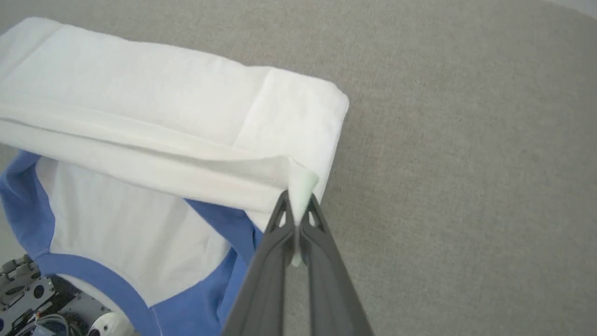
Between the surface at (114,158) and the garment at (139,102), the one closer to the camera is the surface at (114,158).
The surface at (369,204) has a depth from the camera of 184mm.
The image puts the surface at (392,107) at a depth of 208mm.
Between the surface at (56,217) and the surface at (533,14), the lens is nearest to the surface at (56,217).
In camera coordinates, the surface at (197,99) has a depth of 193mm.
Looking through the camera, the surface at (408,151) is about 195mm away.
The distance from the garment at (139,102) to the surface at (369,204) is 214mm.
